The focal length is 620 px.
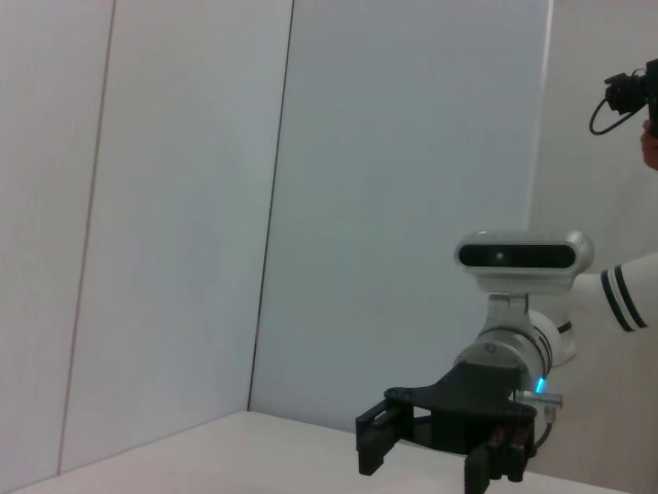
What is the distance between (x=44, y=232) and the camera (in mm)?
575

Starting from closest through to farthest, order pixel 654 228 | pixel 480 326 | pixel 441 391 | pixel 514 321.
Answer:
pixel 441 391 → pixel 514 321 → pixel 480 326 → pixel 654 228

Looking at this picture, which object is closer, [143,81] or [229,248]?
[143,81]

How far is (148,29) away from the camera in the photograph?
68.6cm

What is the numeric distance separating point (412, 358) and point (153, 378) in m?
0.368

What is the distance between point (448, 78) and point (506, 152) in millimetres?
141

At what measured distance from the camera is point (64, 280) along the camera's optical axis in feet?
1.977

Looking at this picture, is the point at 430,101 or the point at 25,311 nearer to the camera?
the point at 25,311

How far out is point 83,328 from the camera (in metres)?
0.634

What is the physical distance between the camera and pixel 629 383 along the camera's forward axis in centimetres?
165.8

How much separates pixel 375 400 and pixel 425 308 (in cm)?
15.4

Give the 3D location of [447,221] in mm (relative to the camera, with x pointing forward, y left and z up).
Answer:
(907, -181, 41)

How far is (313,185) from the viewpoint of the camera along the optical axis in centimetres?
98.3

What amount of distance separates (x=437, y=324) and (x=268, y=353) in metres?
0.269

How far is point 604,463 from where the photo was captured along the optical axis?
1625 mm

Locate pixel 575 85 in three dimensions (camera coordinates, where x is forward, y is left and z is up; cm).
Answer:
(178.7, -71.4, 46.5)

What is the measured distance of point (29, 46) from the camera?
541 millimetres

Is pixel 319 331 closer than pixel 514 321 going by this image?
No

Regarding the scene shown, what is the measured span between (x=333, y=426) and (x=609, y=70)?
1.375m

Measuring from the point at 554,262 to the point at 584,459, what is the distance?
138.1 cm

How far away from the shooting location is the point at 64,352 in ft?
2.009

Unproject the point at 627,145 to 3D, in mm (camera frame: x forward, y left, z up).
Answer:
(1739, -839, 288)

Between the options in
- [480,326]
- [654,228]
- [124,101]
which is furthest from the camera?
[654,228]
